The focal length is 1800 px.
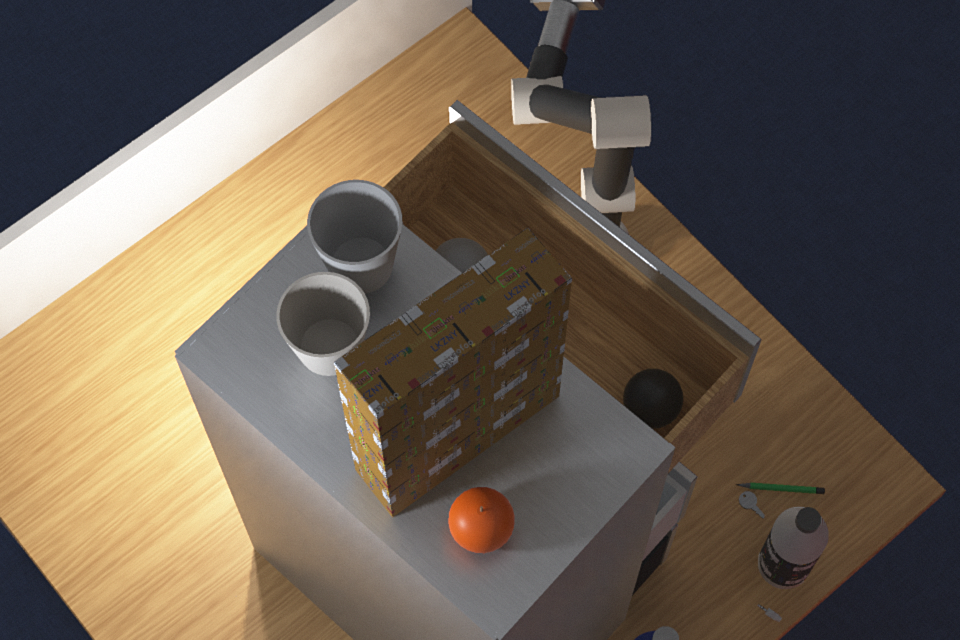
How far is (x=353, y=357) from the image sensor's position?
1483 millimetres

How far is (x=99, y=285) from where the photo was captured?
8.385ft

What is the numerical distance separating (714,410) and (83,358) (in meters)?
1.02

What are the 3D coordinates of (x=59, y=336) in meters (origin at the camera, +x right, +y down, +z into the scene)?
(-0.589, 0.023, 2.524)

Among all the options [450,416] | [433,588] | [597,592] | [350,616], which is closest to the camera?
[450,416]

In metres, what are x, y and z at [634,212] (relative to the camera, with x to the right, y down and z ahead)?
(0.223, -0.155, 2.601)

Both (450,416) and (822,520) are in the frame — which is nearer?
(450,416)

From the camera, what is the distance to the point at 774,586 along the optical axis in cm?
237.9

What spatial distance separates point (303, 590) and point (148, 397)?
0.36m

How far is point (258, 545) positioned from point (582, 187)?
25.17 inches

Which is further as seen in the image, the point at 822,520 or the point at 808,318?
the point at 808,318

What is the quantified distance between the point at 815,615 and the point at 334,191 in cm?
164.3

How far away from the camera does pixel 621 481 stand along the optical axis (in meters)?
1.73

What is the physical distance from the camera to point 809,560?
2.26 meters

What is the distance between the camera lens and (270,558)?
92.76 inches

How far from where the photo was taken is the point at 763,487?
2.43 meters

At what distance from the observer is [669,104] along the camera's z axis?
349.2 cm
